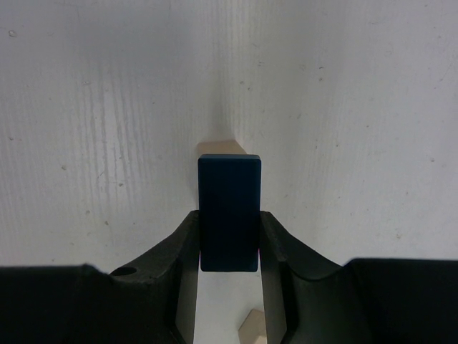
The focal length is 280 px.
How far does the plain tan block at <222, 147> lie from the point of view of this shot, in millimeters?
198
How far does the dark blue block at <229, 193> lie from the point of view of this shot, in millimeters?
132
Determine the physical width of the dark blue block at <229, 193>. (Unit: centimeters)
2.9
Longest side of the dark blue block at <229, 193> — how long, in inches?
2.3
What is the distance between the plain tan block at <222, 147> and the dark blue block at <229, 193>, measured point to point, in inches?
2.8
